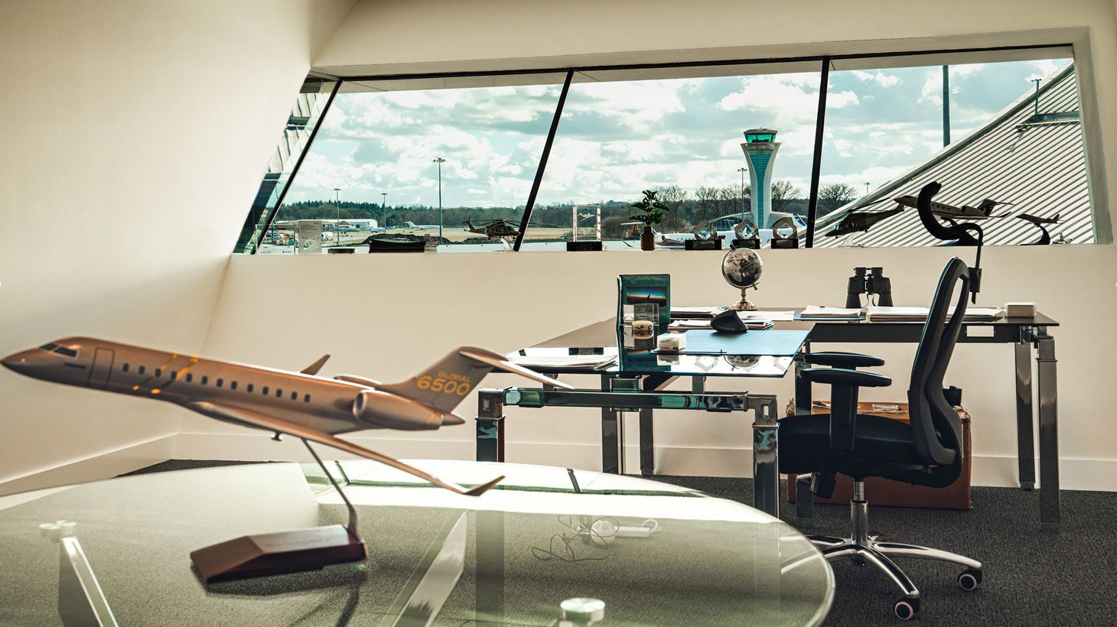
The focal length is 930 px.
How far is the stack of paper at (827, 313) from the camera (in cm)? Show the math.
Edges: (799, 312), (864, 315)
Real size ~ 27.2 cm
Size in pixels = sqrt((864 - 799)**2 + (315 - 312)**2) = 65 px
Depth = focal length * real size / size in pixels = 930 * 27.2 / 65 = 389.2 cm
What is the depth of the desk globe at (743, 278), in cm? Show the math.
Edges: (742, 248), (742, 311)
Real size ~ 27.4 cm
Size in pixels = 311 - 248 = 63 px
Depth = focal length * real size / size in pixels = 930 * 27.4 / 63 = 404.5 cm
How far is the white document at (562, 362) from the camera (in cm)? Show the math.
Edges: (510, 361), (617, 361)
Real size ~ 28.0 cm
Size in pixels = 617 - 510 = 107 px
Depth = focal length * real size / size in pixels = 930 * 28.0 / 107 = 243.4 cm
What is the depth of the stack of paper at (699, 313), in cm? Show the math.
Edges: (670, 310), (728, 309)
Real size ~ 24.1 cm
Size in pixels = sqrt((728 - 670)**2 + (310 - 309)**2) = 58 px
Depth = focal length * real size / size in pixels = 930 * 24.1 / 58 = 386.4 cm
